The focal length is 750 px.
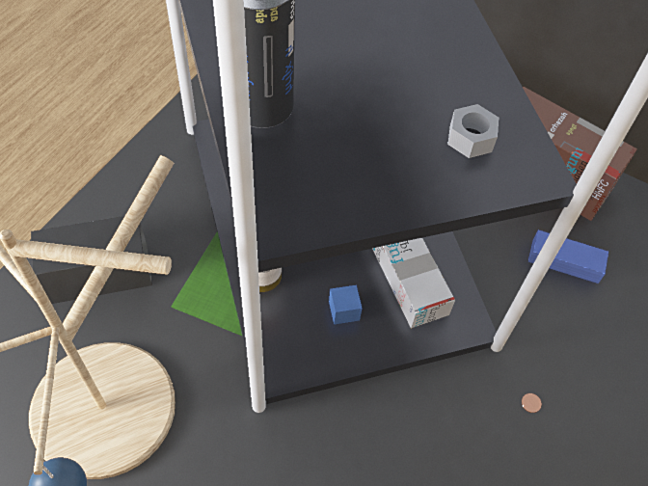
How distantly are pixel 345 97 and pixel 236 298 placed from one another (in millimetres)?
308

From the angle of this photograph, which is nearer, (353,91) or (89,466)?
(353,91)

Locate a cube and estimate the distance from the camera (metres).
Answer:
(345, 305), 0.842 metres

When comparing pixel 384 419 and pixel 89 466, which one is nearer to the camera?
pixel 89 466

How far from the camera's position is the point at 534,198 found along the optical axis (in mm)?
616

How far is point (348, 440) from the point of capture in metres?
0.81

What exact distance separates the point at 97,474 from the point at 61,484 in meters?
0.19

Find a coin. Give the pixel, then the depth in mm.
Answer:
(531, 403), 835 mm

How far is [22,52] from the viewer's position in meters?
2.16

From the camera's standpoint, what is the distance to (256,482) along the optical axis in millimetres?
779

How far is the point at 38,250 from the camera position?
53.1 cm

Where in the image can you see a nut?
[477, 122]

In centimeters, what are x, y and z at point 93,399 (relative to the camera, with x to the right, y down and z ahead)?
(-24.4, 16.6, 80.5)

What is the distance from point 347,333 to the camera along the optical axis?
85.7 centimetres

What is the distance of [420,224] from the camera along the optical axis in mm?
596

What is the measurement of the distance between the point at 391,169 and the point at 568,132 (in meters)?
0.41

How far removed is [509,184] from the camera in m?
0.62

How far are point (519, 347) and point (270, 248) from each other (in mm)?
419

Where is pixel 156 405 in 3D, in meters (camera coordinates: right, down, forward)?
(-0.177, 0.172, 0.804)

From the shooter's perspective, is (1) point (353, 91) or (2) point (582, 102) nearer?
(1) point (353, 91)
